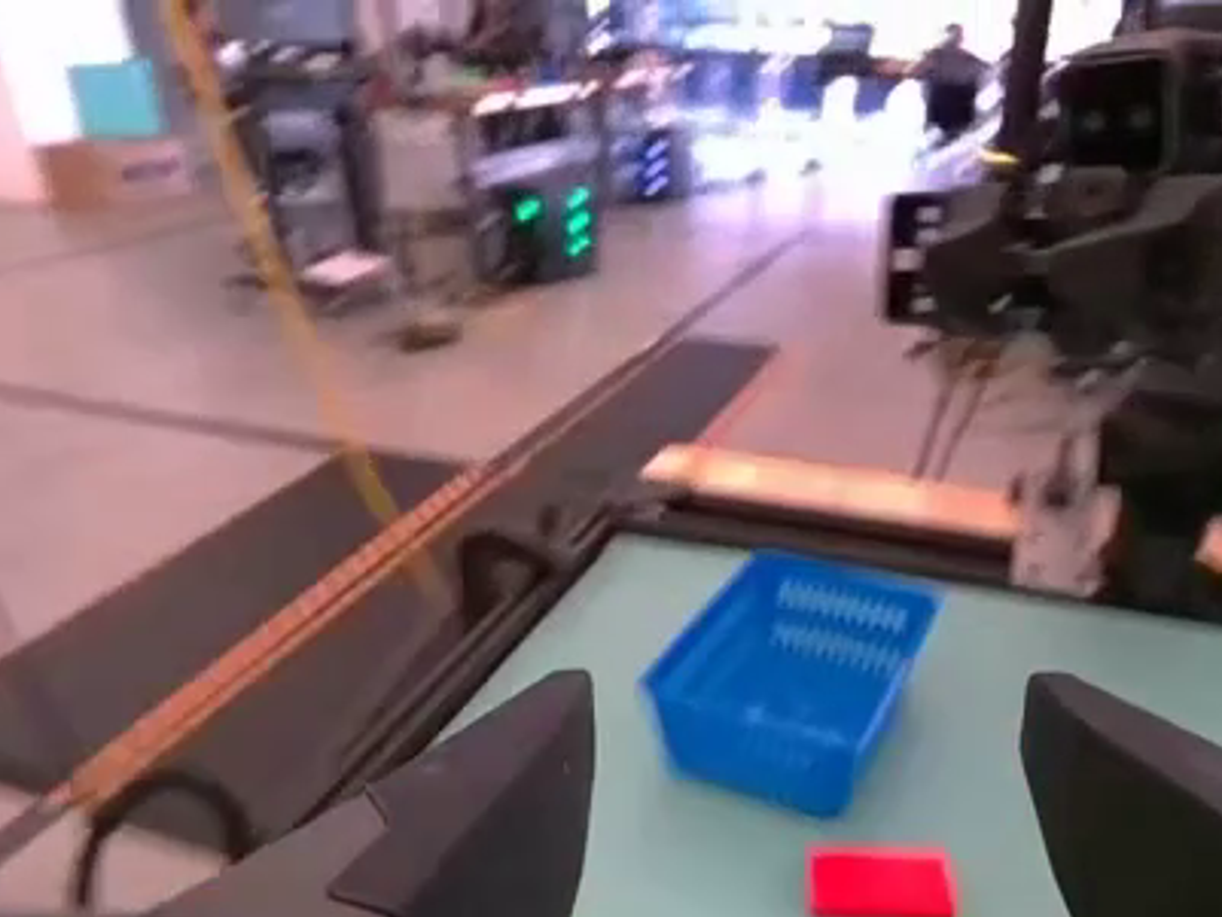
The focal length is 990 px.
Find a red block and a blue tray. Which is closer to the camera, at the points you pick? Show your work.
Red block: pixel (879, 888), depth ≈ 41.7 cm
Blue tray: pixel (787, 677), depth ≈ 55.9 cm
Comparison: 41.7 < 55.9
Answer: red block
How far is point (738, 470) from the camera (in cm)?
78.6
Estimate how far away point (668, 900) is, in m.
0.42
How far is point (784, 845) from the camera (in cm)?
45.0
